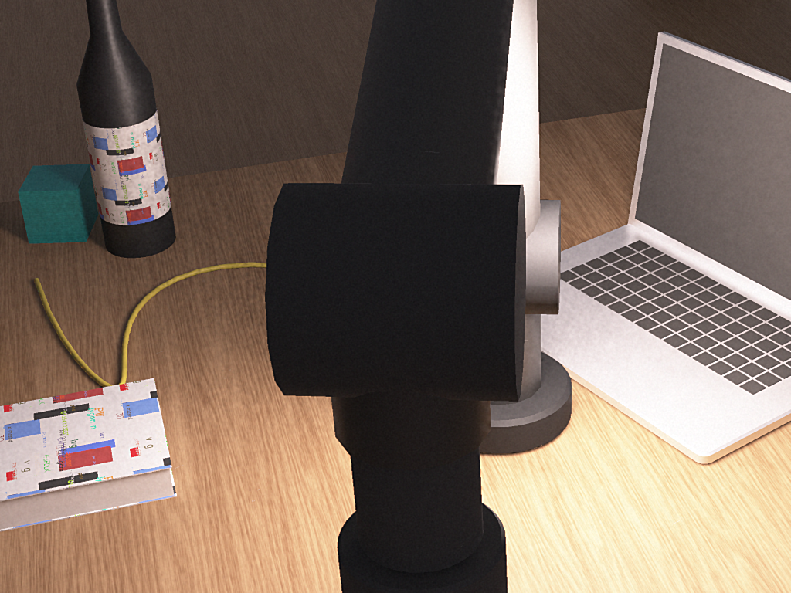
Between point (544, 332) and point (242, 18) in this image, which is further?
point (242, 18)

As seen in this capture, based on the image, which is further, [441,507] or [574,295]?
[574,295]

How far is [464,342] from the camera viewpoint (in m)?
0.592

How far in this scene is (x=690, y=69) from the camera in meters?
1.422

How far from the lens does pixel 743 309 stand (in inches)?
54.30

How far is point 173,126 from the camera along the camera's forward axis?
11.835ft

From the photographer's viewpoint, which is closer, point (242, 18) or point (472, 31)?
point (472, 31)

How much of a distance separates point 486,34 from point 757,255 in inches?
29.41

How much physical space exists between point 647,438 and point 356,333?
0.687 m

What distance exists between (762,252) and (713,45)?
8.514ft

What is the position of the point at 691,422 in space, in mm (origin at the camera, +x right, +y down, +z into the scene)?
(248, 106, 1232)

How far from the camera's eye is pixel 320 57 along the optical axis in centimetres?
394.1

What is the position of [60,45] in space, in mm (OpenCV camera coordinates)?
(-939, -703, 4124)

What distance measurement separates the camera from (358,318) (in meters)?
0.595

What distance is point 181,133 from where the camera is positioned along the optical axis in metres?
3.569

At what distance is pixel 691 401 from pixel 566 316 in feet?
0.567

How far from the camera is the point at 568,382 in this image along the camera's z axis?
1255mm
